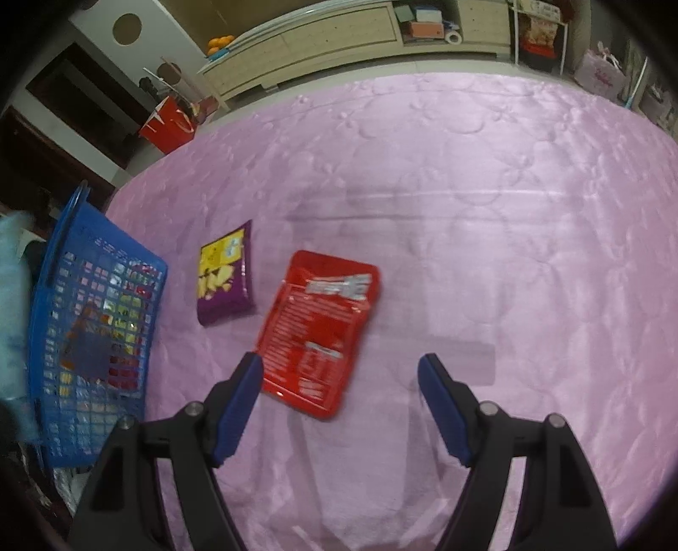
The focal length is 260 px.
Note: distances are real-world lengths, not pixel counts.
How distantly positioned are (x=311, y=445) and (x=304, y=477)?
24 millimetres

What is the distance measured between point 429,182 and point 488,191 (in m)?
0.042

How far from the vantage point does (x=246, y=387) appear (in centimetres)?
9.4

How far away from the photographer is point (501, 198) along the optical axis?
0.140 m

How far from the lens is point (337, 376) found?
13.6cm

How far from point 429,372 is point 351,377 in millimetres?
51

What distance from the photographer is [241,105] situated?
3.978 feet

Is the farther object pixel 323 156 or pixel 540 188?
pixel 323 156

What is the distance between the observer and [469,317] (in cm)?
12.8

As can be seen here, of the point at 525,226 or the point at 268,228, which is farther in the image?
the point at 268,228

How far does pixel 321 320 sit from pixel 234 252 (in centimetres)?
9.4

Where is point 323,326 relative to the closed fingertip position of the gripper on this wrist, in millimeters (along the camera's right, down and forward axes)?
(-10, -14, 17)

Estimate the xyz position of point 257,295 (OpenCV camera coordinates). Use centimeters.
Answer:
(-5.9, 0.6, 17.8)

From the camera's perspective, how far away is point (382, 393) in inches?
5.15

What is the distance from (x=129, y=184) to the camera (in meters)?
0.401

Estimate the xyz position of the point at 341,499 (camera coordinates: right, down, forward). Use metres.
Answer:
(0.001, 0.125, 0.115)

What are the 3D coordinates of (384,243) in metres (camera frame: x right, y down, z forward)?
(0.027, -0.027, 0.158)

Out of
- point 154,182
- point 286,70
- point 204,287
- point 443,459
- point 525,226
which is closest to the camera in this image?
point 443,459

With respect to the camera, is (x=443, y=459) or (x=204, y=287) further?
(x=204, y=287)

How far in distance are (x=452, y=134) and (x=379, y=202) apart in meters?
0.090

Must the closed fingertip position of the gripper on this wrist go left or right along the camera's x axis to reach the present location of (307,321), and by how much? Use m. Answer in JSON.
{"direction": "left", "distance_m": 0.021}

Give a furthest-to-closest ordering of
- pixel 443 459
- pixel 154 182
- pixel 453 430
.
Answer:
pixel 154 182
pixel 443 459
pixel 453 430

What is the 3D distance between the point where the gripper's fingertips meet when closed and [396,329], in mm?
34

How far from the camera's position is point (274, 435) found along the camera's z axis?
14.1 cm

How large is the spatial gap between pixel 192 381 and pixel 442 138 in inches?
10.93

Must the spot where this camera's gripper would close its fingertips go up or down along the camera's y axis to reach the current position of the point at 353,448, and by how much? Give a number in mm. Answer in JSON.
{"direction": "down", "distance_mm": 53}

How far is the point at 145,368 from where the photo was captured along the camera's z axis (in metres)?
0.195
